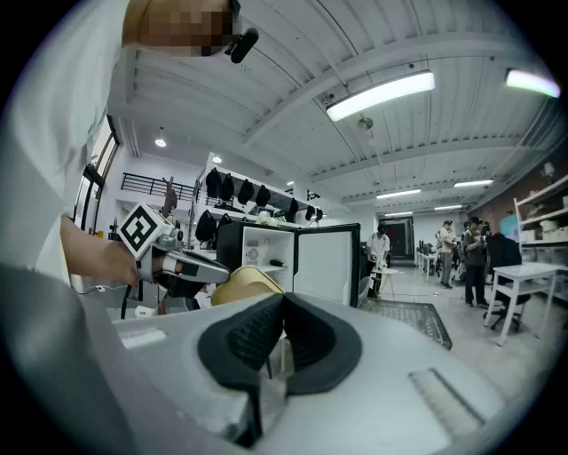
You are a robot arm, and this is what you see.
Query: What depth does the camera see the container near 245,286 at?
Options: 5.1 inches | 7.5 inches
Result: 7.5 inches
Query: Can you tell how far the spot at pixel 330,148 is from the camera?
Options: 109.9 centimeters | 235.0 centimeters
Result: 235.0 centimeters
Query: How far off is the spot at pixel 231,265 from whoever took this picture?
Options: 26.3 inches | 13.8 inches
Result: 26.3 inches
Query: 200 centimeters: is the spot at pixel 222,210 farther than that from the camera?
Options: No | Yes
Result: No
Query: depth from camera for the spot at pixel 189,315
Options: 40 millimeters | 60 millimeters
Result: 60 millimeters
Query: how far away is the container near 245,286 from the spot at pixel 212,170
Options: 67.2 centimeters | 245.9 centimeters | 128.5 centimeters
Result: 128.5 centimeters
